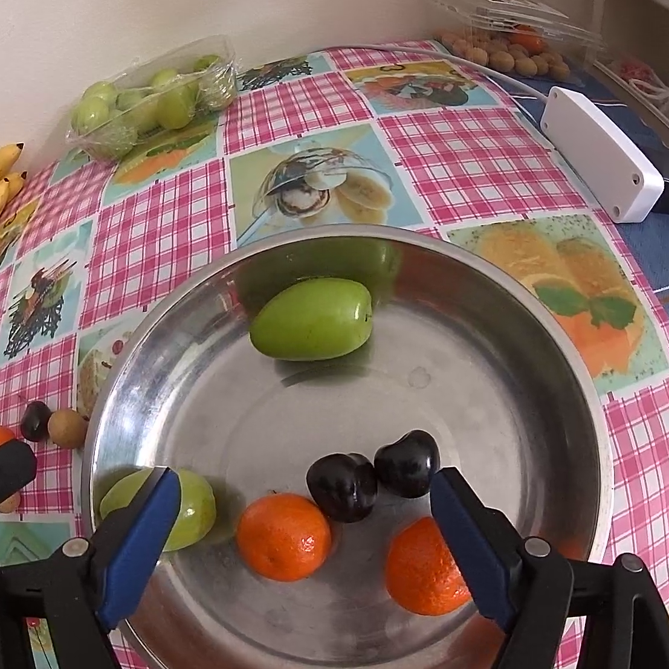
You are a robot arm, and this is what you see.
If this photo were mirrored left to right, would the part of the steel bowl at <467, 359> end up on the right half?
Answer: No.
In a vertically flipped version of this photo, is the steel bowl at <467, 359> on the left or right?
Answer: Right.
